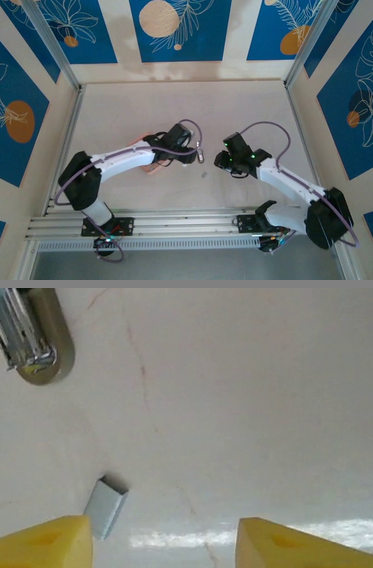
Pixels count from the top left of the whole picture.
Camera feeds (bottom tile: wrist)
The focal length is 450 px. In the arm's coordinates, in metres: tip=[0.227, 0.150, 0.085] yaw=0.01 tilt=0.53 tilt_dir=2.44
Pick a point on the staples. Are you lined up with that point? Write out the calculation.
Staples: at (105, 509)
Going straight down, the gripper lands at: (246, 449)
Offset right in the image ≈ -0.056 m
Offset up in the image ≈ -0.031 m
Image right, in the arm's axes = (cos(yaw), sin(yaw)) = (cos(0.01), sin(0.01)) = (1.000, 0.010)
Image up, in the arm's axes = (-sin(yaw), cos(yaw)) = (-0.010, 1.000)
Move = offset right · image right + offset up · image up = -0.056 · (1.000, 0.010) + (-0.031) · (-0.010, 1.000) = (-0.056, -0.032) m
Goal = tip + move = (0.227, 0.150) + (-0.056, -0.032) = (0.171, 0.118) m
Length of the move = √((-0.056)² + (-0.032)²) = 0.064 m
Lined up (within 0.02 m)? 0.064 ≥ 0.02, so no
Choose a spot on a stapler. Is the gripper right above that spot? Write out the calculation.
Stapler: at (14, 295)
Going straight down, the gripper lands at: (246, 449)
Offset right in the image ≈ -0.086 m
Offset up in the image ≈ 0.055 m
Image right, in the arm's axes = (cos(yaw), sin(yaw)) = (cos(0.01), sin(0.01)) = (1.000, 0.010)
Image up, in the arm's axes = (-sin(yaw), cos(yaw)) = (-0.010, 1.000)
Move = offset right · image right + offset up · image up = -0.086 · (1.000, 0.010) + 0.055 · (-0.010, 1.000) = (-0.087, 0.054) m
Goal = tip + move = (0.227, 0.150) + (-0.087, 0.054) = (0.140, 0.204) m
Length of the move = √((-0.087)² + 0.054²) = 0.102 m
Lined up (within 0.02 m)? 0.102 ≥ 0.02, so no
